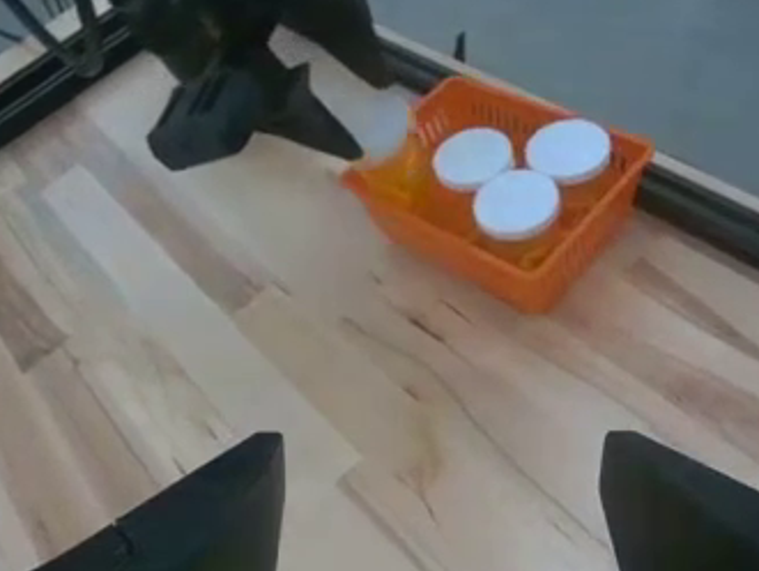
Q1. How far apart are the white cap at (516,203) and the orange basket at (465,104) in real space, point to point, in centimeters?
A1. approximately 12.6cm

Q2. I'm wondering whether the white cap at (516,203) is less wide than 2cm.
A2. no

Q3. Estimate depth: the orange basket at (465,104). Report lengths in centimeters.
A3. approximately 48.9cm

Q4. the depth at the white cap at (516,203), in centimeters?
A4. approximately 39.4cm

